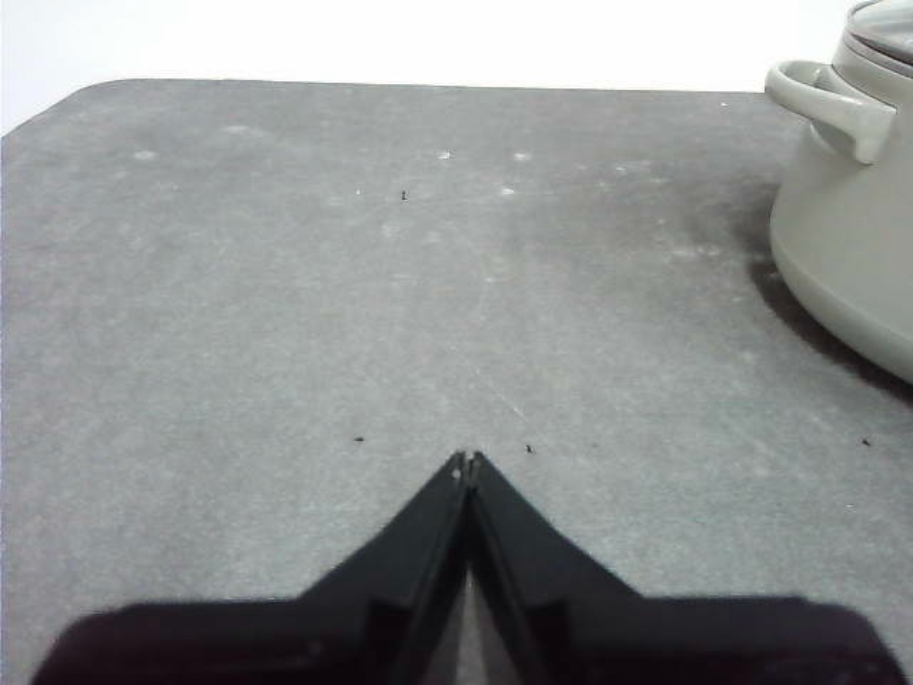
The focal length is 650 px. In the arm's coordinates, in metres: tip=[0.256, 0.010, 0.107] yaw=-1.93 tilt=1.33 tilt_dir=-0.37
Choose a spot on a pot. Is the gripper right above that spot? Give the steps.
Pot: at (849, 214)
Going straight down, the gripper lands: below the image
Offset right in the image ≈ 0.176 m
Offset up in the image ≈ 0.185 m
Image right, in the arm's axes = (cos(yaw), sin(yaw)) = (cos(-1.93), sin(-1.93)) = (-0.352, -0.936)
Image up, in the arm's axes = (-sin(yaw), cos(yaw)) = (0.936, -0.352)
Move = offset right × image right + offset up × image up = 0.176 × (-0.352, -0.936) + 0.185 × (0.936, -0.352) = (0.111, -0.230) m
Goal = tip + move = (0.256, 0.010) + (0.111, -0.230) = (0.367, -0.220) m
Length of the move = √(0.111² + (-0.230)²) = 0.255 m
Lined up (within 0.02 m)? 0.255 ≥ 0.02, so no
